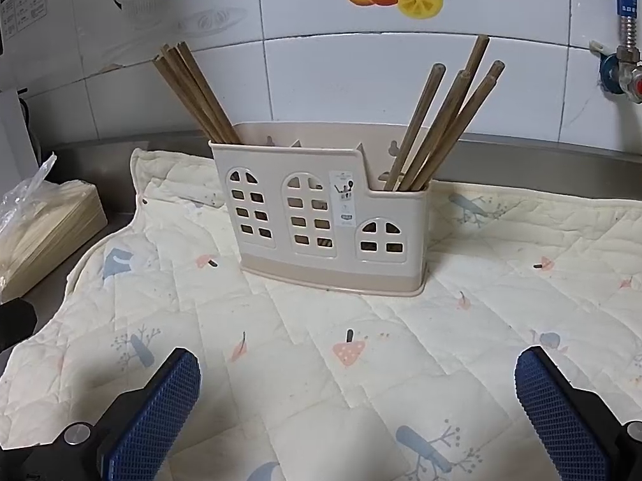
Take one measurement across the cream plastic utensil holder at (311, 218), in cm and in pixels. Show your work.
Real size ≈ 15.5 cm
Edge pixels: (317, 287), (320, 123)
Size in the image = √((320 − 317)² + (287 − 123)²) = 164 px
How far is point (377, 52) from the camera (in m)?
0.377
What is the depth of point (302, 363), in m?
0.299
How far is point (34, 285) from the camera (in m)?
0.401
